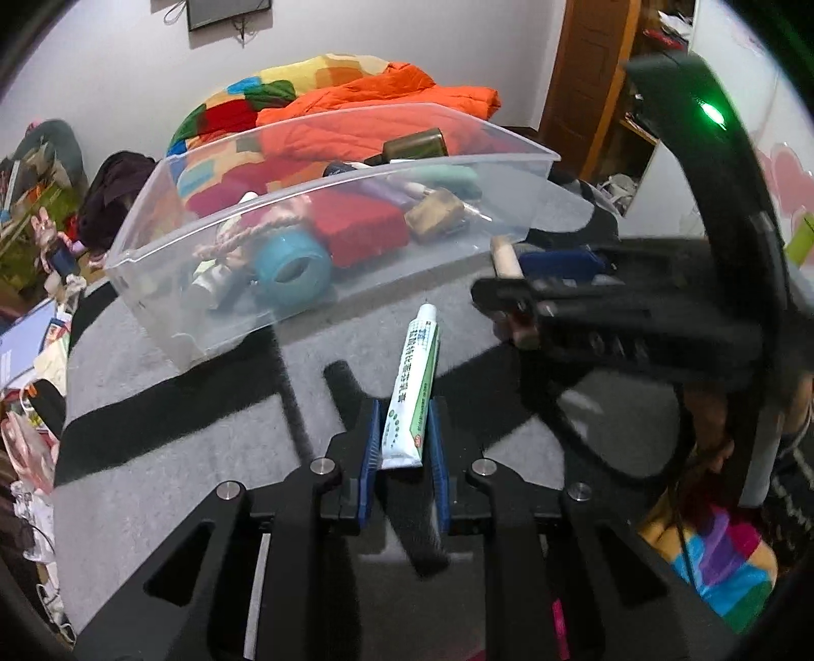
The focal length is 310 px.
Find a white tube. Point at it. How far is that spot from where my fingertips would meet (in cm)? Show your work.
Where the fingertips would meet: at (406, 409), depth ≈ 13.1 cm
White tube: at (402, 439), depth ≈ 10.8 cm
Ahead = object depth - fingertip depth = 10.8 - 13.1 = -2.3 cm
Right of the fingertips ≈ -0.2 cm
Down from the fingertips ≈ 0.5 cm
Straight-line distance = √(ahead² + right² + down²) = √((-2.3)² + (-0.2)² + 0.5²) = 2.4 cm
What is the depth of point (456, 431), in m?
0.096
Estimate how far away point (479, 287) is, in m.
0.164
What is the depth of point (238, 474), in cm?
10.8
